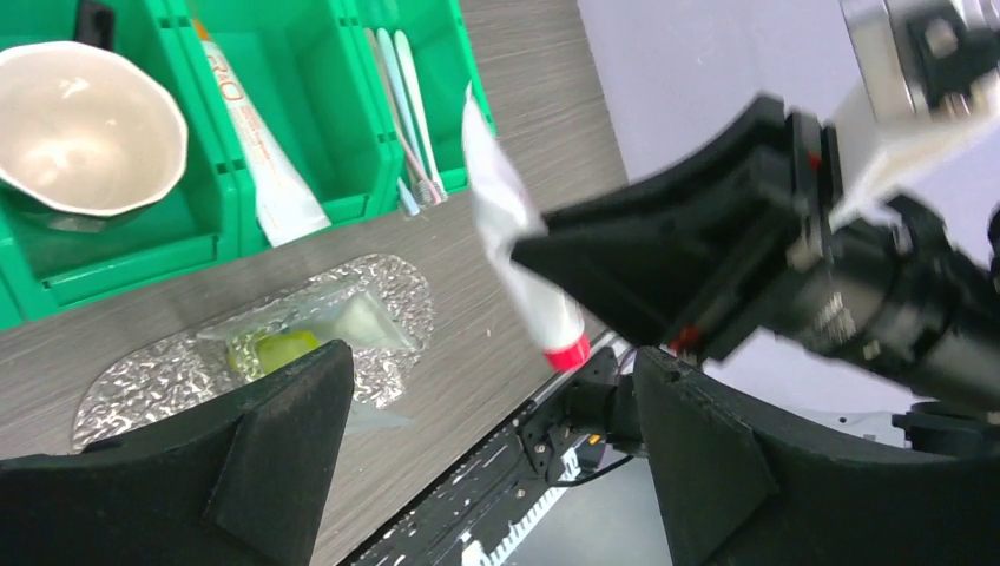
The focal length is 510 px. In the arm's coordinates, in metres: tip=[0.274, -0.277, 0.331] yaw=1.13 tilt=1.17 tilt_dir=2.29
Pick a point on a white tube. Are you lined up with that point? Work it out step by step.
White tube: at (505, 212)
Spot straight below the gripper: (243, 352)
Error right in the picture: about 0.052 m
Error up in the picture: about 0.061 m
Picture right, in the arm's axes = (cos(yaw), sin(yaw)) = (cos(1.13), sin(1.13)) = (0.427, 0.904)
Picture up, in the arm's axes = (-sin(yaw), cos(yaw)) = (-0.904, 0.427)
Move = error right * picture right + error up * picture up = 0.052 * (0.427, 0.904) + 0.061 * (-0.904, 0.427) = (-0.033, 0.073) m
New position = tip + move = (0.274, -0.277) + (-0.033, 0.073) = (0.241, -0.204) m
Length of the move = sqrt((-0.033)^2 + 0.073^2) = 0.080 m
Lined up (within 0.02 m)? 0.080 >= 0.02, so no
